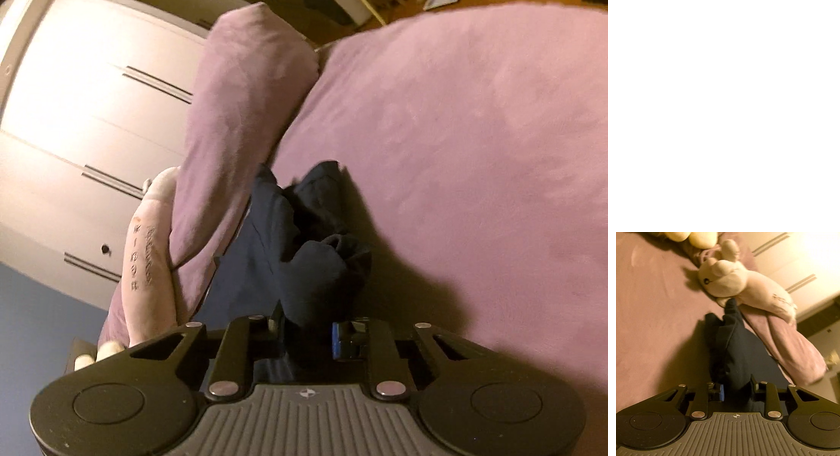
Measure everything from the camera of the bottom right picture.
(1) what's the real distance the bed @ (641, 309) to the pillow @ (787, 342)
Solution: 62.2 cm
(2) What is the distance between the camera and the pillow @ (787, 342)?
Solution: 60.5 cm
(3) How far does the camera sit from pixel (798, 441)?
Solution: 3.7 cm
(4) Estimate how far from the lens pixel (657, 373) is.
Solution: 19.2 cm
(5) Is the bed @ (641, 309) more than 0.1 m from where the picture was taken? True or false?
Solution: true
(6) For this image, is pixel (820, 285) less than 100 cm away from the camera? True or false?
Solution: false
